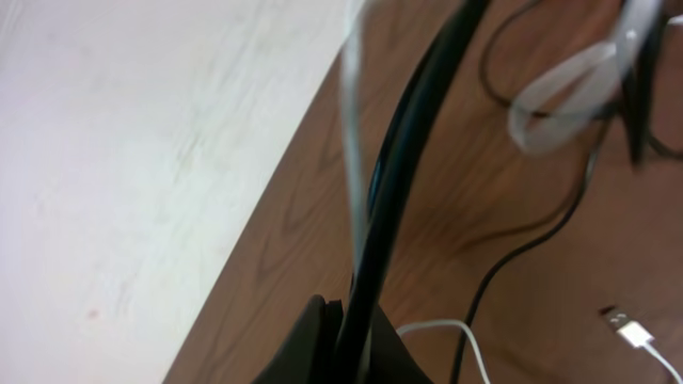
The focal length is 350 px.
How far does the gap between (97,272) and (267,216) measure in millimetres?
254

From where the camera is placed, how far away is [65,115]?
0.395 metres

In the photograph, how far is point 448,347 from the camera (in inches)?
12.80

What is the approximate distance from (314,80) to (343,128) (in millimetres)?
114

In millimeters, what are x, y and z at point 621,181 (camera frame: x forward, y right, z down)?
(270, 218, -8)

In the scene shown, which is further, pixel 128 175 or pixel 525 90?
pixel 128 175

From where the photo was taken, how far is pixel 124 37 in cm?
39.4

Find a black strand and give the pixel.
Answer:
[395,182]

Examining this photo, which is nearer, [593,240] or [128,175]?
[593,240]

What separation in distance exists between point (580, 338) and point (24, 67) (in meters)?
0.576

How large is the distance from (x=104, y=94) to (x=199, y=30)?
0.137 metres

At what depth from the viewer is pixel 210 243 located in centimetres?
58.4

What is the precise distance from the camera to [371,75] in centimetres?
49.2

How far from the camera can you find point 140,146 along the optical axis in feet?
1.489

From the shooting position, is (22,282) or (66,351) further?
(66,351)

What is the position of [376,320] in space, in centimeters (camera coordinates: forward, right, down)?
(7.8, 0.7, 2.9)

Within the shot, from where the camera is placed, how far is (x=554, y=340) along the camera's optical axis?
272 mm

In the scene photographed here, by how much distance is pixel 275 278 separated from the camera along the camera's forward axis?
1.692ft
